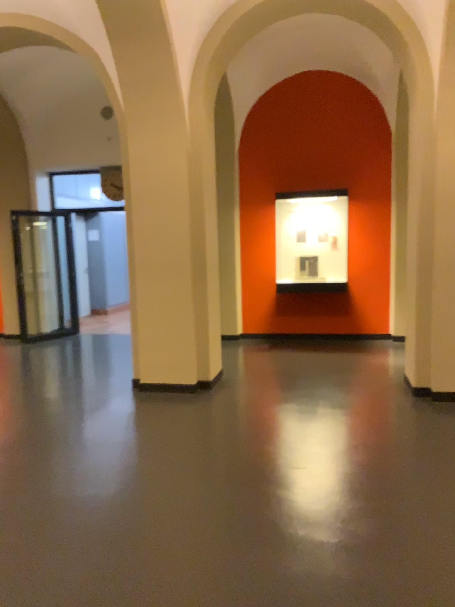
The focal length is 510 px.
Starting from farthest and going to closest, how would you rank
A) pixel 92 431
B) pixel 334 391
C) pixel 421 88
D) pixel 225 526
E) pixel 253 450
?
pixel 334 391, pixel 421 88, pixel 92 431, pixel 253 450, pixel 225 526

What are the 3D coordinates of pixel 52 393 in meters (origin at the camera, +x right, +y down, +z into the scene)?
(-1.68, 0.93, 4.91)

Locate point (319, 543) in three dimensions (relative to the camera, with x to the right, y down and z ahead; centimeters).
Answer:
(45, 118, 245)

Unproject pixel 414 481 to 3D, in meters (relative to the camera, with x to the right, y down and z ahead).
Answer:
(1.12, 1.10, 3.05)

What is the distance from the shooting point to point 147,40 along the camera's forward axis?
425 cm

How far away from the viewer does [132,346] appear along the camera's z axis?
492 centimetres

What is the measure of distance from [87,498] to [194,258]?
2.54 m

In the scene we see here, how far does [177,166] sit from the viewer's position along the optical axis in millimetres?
4766

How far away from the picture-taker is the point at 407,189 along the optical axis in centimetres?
448

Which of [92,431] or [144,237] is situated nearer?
[92,431]

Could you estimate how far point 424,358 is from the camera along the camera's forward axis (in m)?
4.57

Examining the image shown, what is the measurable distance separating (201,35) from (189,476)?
362 cm

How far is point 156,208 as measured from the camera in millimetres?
4746

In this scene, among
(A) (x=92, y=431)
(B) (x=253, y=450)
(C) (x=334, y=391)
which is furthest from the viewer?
(C) (x=334, y=391)

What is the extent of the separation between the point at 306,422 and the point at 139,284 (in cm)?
197

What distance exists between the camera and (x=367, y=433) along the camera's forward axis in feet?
12.4

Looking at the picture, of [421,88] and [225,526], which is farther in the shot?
[421,88]

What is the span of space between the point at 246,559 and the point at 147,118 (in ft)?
12.0

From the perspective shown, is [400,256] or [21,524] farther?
[400,256]

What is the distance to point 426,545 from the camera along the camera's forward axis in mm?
2412

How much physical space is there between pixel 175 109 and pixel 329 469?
3300 millimetres

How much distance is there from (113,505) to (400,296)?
3.13 m

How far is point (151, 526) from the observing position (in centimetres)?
263
